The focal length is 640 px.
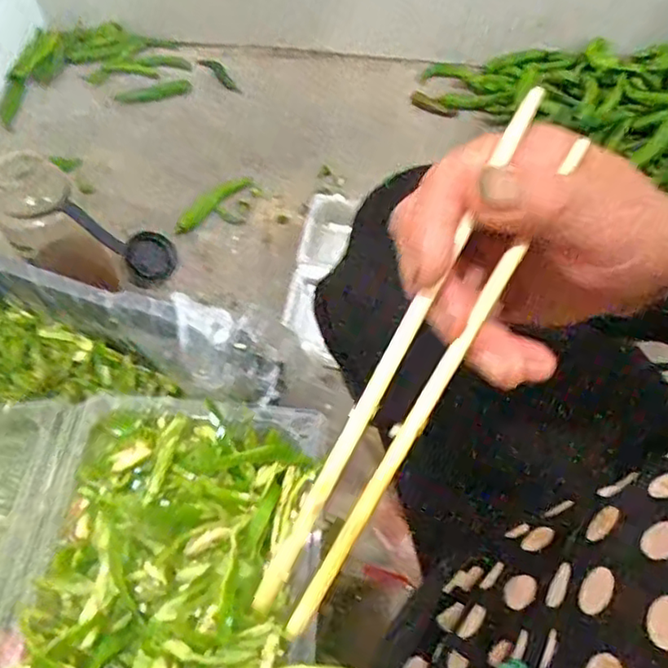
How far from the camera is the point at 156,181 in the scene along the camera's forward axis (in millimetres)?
1027

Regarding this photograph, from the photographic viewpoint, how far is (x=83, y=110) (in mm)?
1144

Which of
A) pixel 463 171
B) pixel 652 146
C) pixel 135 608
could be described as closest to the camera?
pixel 463 171

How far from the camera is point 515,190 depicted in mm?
209

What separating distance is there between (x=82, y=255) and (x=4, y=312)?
11.6 cm

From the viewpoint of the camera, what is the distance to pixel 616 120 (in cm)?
109.2

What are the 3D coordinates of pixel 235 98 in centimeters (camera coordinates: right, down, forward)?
(-17.8, -42.6, 115.0)

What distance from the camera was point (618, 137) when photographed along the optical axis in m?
1.099

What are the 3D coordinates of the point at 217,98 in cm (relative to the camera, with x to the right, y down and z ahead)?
(-21.2, -42.6, 115.2)

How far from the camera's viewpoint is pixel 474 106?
1.124m

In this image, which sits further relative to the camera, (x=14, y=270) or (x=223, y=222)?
(x=223, y=222)

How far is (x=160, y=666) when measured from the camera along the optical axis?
232 millimetres

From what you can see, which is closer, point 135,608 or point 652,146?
point 135,608

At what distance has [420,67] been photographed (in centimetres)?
118.6

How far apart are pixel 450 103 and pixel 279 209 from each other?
0.378 metres

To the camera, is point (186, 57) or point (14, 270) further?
point (186, 57)

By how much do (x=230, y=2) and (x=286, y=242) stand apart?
0.645m

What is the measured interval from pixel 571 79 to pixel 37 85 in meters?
0.951

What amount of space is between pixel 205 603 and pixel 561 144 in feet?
0.718

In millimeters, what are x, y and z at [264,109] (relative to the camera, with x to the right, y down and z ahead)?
(-126, -408, 1155)

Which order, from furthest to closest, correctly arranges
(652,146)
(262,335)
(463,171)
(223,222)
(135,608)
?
(652,146), (223,222), (262,335), (135,608), (463,171)

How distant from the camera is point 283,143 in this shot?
1.170 meters

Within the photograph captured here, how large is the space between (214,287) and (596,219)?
0.757m
